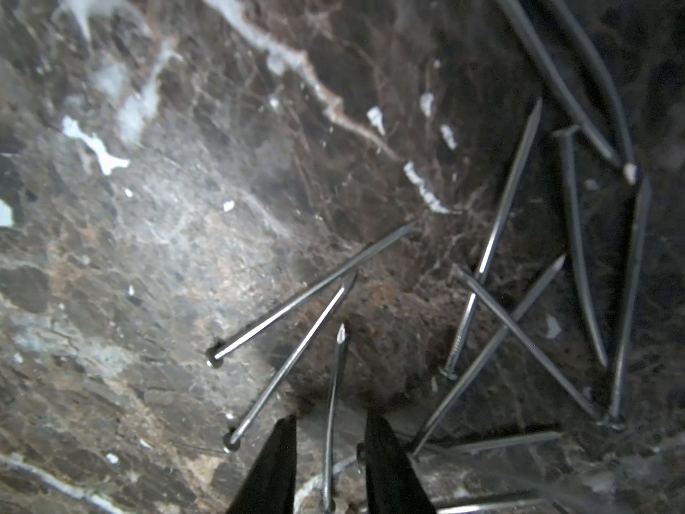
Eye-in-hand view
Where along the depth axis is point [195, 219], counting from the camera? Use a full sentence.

The distance between the lens and point [195, 219] is 81 mm.

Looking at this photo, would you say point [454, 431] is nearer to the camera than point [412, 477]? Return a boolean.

false

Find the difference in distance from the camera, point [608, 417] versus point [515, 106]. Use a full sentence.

Compared with point [515, 106], point [608, 417] is farther from the lens by 27 mm.

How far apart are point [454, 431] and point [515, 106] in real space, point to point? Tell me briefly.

Straight-line distance, point [454, 431] to point [515, 106]: 98 mm.

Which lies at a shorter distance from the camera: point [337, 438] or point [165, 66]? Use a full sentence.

In the depth comparison of point [337, 438] and point [165, 66], the closer one is point [165, 66].

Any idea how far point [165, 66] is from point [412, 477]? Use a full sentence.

Point [165, 66] and point [412, 477] sit about 112 mm from each other.

